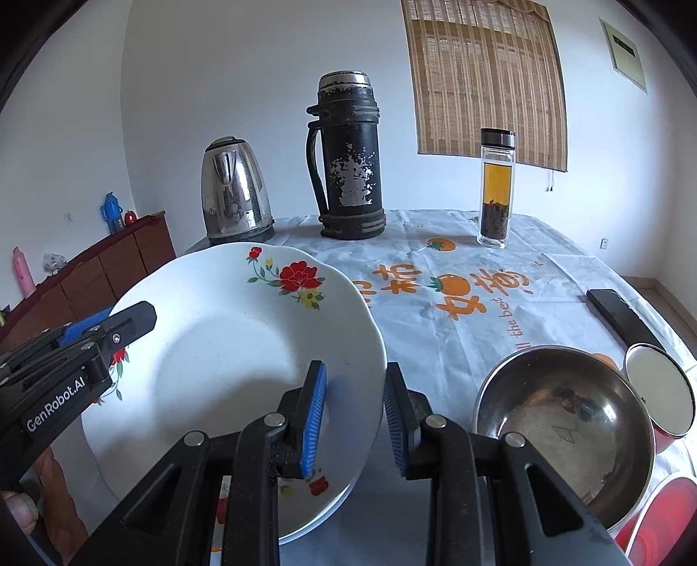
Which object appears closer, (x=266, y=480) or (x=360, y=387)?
(x=266, y=480)

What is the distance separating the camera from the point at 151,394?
120 millimetres

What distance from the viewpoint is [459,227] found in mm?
537

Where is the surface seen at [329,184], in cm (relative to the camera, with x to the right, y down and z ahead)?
(-4.0, -21.7, 47.0)

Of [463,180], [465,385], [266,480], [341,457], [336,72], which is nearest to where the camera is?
[266,480]

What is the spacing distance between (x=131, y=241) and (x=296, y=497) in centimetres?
230.8

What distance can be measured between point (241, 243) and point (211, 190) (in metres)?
0.421

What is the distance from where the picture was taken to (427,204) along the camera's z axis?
168.3 cm

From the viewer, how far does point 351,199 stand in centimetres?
46.2

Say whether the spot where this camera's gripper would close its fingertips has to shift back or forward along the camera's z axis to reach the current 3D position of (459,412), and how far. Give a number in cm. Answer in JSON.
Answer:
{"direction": "forward", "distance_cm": 4.6}

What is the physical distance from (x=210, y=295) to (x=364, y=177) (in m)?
0.375

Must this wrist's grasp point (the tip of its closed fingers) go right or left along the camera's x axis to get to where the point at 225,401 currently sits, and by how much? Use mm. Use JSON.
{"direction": "left", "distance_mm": 70}

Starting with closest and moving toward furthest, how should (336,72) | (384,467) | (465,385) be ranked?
1. (384,467)
2. (465,385)
3. (336,72)

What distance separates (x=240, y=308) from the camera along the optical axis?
163 mm

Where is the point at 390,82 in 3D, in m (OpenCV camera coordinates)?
(0.248, -1.368, 1.260)

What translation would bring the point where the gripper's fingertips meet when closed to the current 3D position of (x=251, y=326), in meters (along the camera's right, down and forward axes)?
(-0.063, -0.020, 0.028)

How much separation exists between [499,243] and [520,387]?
0.381 m

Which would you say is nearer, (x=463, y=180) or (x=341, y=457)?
(x=341, y=457)

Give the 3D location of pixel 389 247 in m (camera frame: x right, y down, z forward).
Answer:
(0.067, -0.091, 0.455)

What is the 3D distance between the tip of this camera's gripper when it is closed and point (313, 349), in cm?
2.8

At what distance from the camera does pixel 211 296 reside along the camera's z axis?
6.44 inches

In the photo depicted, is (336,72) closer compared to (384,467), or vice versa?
(384,467)

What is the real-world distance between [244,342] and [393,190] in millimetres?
1726

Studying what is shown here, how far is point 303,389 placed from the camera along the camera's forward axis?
9.6 centimetres

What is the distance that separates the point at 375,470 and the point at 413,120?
5.925 feet

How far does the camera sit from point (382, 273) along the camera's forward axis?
0.368 metres

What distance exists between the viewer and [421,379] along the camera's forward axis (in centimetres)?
20.8
